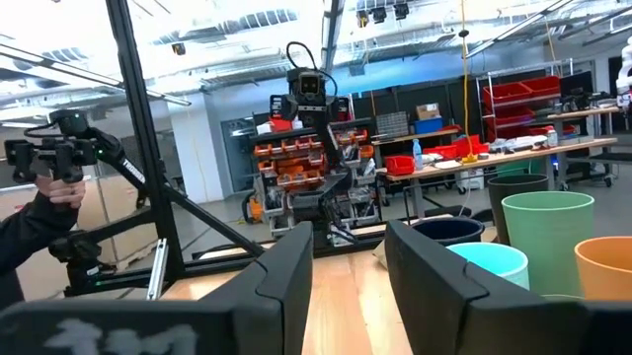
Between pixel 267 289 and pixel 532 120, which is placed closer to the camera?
pixel 267 289

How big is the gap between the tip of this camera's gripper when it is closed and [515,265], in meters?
0.272

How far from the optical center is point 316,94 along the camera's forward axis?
0.744m

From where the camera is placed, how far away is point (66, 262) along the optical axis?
76.7 cm

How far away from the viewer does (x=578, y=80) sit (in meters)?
3.516

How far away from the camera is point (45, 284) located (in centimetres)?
280.0

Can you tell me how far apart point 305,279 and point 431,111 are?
4336 mm

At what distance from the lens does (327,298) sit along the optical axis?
56.6 cm

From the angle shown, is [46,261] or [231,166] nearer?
[46,261]

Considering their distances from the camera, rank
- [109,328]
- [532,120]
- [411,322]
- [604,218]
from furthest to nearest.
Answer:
1. [532,120]
2. [604,218]
3. [411,322]
4. [109,328]

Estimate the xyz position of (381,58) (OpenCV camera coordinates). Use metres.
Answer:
(0.967, -1.815, 4.787)

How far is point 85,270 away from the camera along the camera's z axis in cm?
78.1

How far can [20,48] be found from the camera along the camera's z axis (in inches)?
134.81

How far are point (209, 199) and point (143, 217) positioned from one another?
4.682m

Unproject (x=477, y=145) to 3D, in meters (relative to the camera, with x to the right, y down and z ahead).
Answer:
(1.258, -0.265, 2.497)

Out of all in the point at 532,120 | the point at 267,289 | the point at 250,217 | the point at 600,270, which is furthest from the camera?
the point at 250,217

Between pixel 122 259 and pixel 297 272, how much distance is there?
14.010 feet

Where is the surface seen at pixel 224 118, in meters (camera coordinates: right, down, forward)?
(-1.498, -0.976, 5.150)

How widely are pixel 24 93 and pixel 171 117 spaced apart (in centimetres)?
179.6

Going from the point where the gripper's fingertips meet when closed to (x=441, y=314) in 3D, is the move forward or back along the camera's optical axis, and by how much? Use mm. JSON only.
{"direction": "back", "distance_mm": 43}

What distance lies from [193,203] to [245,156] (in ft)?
15.060

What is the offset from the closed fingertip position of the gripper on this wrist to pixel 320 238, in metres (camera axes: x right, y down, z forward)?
(-0.003, 0.124, 0.662)

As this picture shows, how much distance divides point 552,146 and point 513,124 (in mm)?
1599

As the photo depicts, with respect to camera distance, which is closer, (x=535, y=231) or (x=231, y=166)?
(x=535, y=231)

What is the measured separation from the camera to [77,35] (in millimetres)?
3496

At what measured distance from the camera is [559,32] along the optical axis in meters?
4.649

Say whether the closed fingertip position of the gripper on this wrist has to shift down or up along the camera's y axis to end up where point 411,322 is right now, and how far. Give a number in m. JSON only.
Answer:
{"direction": "down", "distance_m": 0.019}
